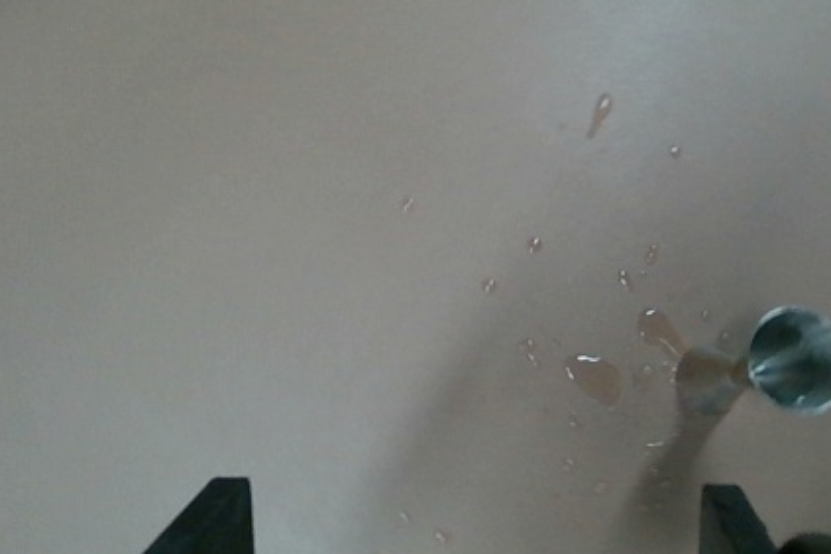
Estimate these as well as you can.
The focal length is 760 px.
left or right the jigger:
Right.
